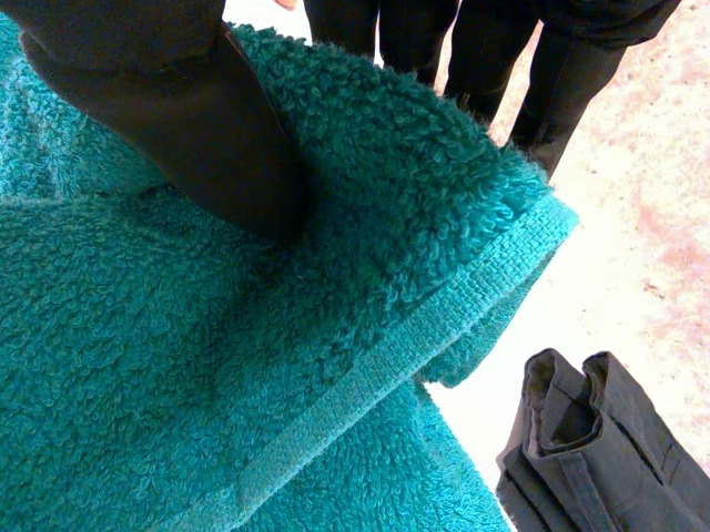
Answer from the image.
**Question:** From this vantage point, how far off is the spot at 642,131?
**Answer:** I'd estimate 22.4 inches.

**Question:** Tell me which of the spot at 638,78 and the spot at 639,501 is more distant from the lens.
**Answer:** I'd go with the spot at 638,78.

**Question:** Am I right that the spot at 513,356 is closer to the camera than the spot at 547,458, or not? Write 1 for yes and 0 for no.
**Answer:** 0

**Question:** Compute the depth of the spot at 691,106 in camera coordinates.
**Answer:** About 21.2 inches from the camera.

